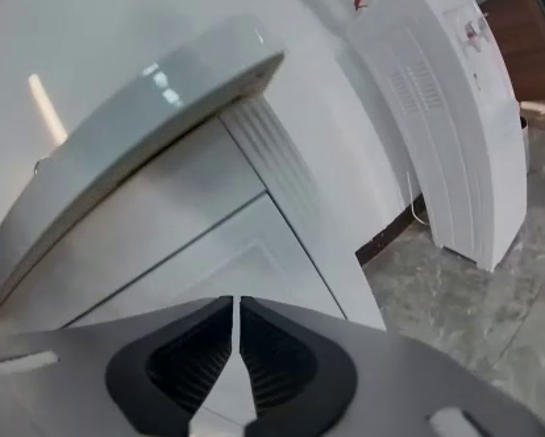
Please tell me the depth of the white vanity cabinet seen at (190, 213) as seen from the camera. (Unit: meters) 0.184 meters.
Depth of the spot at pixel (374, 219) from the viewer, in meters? 0.842 meters.
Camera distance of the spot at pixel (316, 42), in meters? 0.590 meters.
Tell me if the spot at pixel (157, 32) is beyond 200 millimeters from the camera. Yep.
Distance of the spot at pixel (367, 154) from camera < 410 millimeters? Nope.
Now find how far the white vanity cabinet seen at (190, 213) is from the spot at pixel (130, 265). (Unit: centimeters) 9.0 centimeters.
